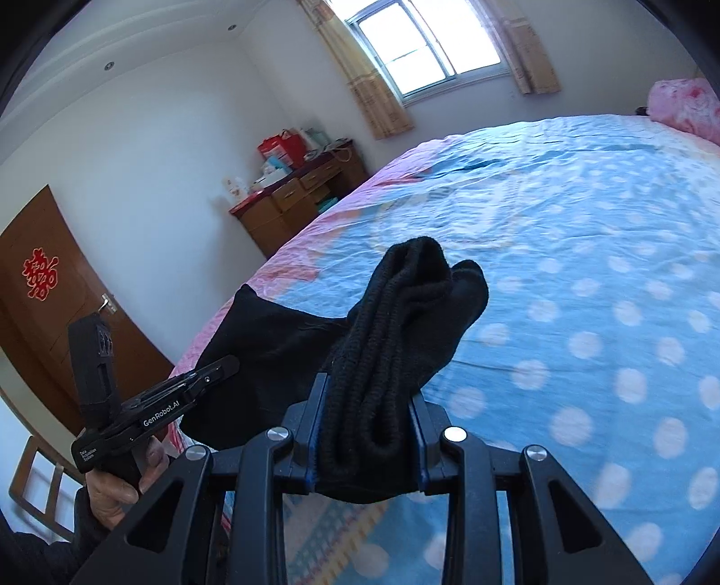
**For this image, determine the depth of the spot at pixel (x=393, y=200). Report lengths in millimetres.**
632

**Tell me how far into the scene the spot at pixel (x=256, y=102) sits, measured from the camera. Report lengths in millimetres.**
2082

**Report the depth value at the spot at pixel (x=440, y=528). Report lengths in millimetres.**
140

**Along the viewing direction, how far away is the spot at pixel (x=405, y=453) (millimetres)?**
87

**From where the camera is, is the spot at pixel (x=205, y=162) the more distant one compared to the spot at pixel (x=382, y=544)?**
yes

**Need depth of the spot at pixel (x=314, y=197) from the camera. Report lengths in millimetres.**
2154

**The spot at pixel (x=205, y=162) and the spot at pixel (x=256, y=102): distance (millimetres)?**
930

